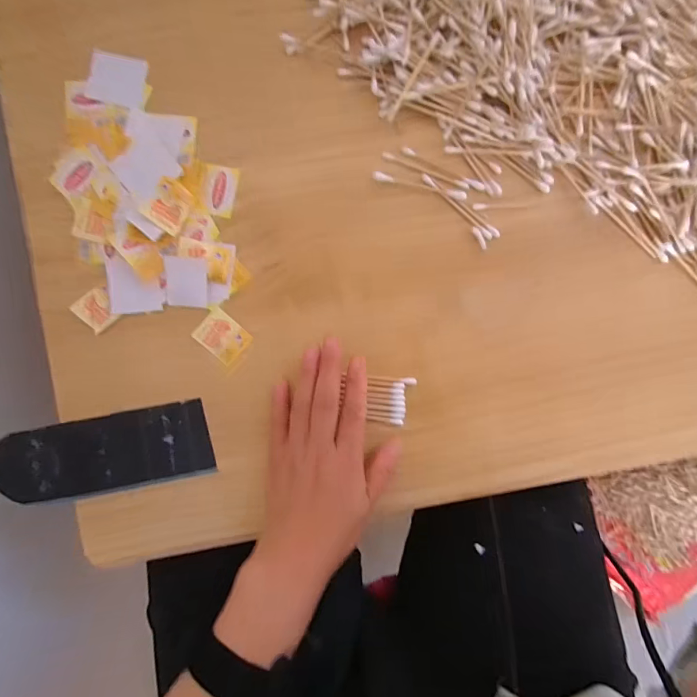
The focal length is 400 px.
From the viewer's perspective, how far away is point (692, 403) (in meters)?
0.327

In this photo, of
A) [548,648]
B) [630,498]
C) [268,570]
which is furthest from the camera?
[630,498]

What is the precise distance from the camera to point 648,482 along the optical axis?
2.562ft

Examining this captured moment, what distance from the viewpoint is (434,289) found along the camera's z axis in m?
0.318

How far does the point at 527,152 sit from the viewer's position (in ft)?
1.034

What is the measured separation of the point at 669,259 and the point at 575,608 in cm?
28.1

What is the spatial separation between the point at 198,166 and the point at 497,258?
0.806ft

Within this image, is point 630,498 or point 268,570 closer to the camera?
point 268,570

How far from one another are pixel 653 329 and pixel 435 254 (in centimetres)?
18.8

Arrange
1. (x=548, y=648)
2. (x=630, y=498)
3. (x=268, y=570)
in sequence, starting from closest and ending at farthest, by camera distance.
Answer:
(x=268, y=570) → (x=548, y=648) → (x=630, y=498)

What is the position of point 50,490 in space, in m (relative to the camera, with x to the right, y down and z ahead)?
(-0.239, 0.114, 0.324)

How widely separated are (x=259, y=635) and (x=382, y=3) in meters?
0.452

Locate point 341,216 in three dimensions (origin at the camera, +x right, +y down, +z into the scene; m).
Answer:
(-0.005, -0.103, 0.313)

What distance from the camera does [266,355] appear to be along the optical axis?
0.318 metres

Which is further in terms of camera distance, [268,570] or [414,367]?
[414,367]

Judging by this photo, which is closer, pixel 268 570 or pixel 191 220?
pixel 268 570

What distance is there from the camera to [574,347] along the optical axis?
1.050 feet

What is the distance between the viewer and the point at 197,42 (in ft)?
1.116

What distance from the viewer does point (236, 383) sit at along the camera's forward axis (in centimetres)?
31.8

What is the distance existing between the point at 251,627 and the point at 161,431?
154mm

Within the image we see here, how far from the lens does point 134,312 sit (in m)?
0.315

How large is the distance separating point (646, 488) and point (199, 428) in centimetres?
86.4

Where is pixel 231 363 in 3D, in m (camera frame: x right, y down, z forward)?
(-0.092, 0.012, 0.317)
